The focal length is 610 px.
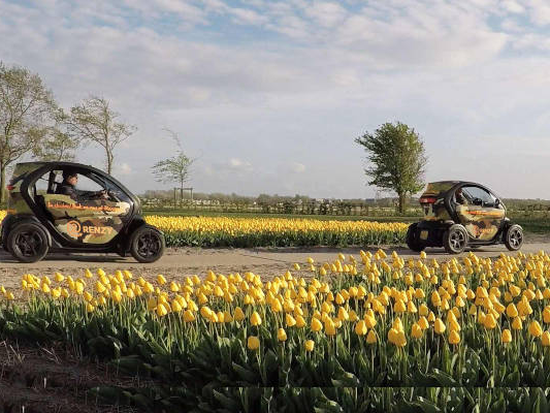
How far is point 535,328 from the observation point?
316cm

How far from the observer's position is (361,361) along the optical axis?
3182 millimetres

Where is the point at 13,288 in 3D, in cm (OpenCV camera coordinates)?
(-291, 91, 670)

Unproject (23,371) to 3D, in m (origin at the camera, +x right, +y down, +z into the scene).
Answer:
(-1.65, 1.08, 3.95)

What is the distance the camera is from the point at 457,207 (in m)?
13.0

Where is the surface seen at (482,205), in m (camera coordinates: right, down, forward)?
(4.63, -0.01, 13.61)

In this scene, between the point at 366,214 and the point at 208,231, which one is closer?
the point at 208,231

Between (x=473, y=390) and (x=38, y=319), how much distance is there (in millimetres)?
3100

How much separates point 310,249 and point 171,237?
3146 mm

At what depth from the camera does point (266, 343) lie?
376cm

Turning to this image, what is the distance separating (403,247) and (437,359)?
39.8 ft

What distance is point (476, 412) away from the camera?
2.78 meters

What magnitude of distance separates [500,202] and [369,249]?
312 centimetres

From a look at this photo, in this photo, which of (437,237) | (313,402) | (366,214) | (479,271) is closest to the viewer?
(313,402)

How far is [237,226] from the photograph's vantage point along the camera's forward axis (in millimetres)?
14831

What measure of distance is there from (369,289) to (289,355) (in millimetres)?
2257

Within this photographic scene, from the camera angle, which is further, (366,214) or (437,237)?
(366,214)

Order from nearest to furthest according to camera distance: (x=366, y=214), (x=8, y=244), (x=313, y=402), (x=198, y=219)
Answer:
(x=313, y=402), (x=8, y=244), (x=198, y=219), (x=366, y=214)

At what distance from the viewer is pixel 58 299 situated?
486 centimetres

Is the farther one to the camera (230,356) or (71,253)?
(71,253)

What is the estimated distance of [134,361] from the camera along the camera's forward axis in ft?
12.6

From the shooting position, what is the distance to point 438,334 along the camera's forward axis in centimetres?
395

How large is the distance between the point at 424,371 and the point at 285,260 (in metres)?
7.70
